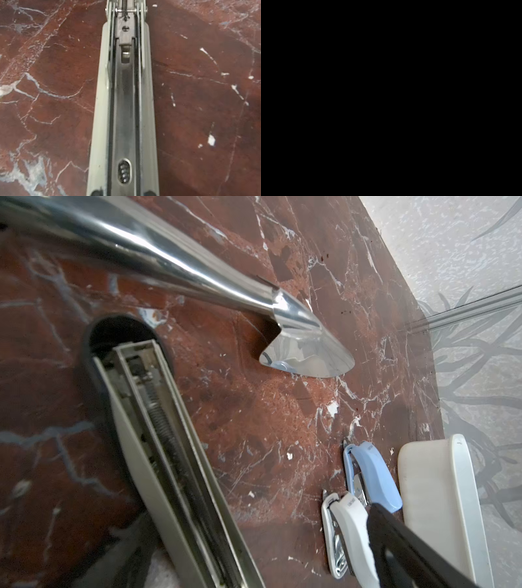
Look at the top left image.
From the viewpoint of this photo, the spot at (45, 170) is 0.128 meters away.
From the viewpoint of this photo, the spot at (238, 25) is 0.154 meters away.
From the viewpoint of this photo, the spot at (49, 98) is 0.145 meters away.
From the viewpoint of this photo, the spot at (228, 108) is 0.134 meters away.
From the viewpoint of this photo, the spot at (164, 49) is 0.152 meters away.
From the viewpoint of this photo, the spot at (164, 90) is 0.141 meters away.
